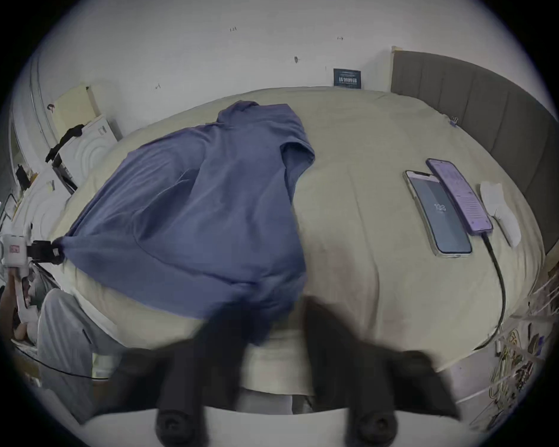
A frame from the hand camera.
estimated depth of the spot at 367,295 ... 4.8 inches.
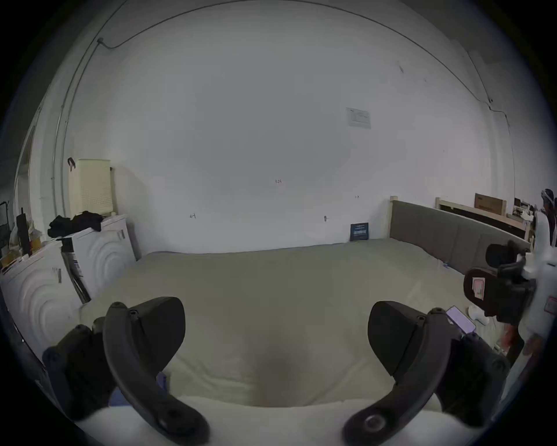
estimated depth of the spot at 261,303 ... 23.3 inches.
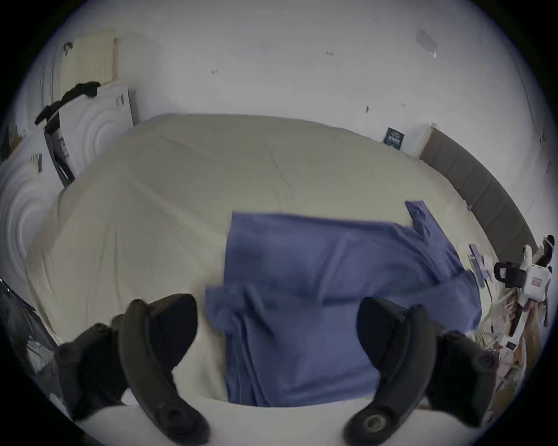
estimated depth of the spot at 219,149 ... 17.2 inches.
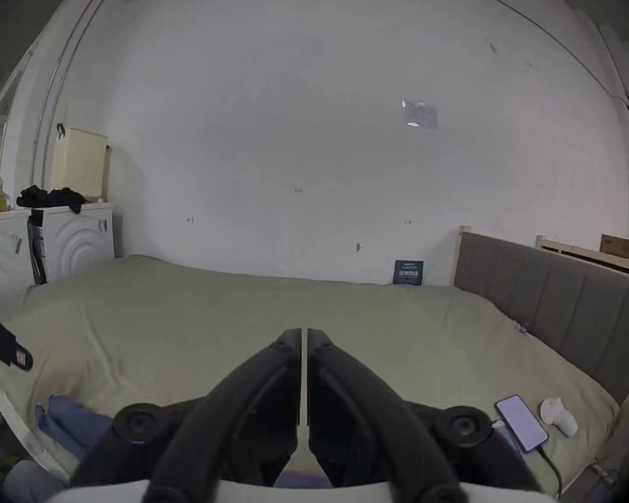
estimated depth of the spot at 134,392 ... 12.2 inches.
